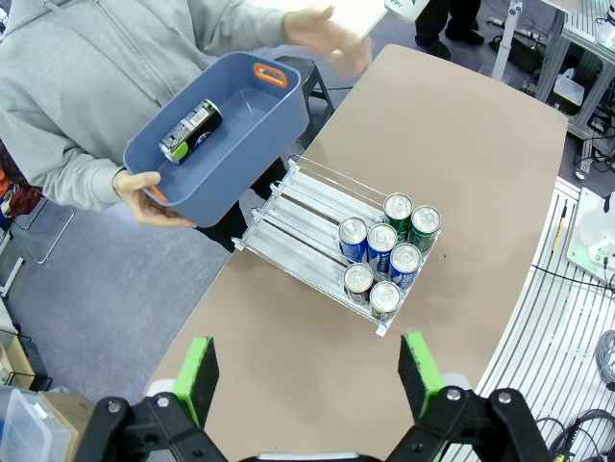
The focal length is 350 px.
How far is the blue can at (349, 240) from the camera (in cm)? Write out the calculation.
Real size ≈ 4.6 cm
Edges: (339, 240), (366, 240)
Size in pixels = 366 - 339 = 27 px
Depth = focal length · real size / size in pixels = 350 · 4.6 / 27 = 59.6 cm
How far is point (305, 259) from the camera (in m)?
0.730
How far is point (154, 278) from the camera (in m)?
1.792
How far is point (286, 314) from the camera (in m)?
0.698
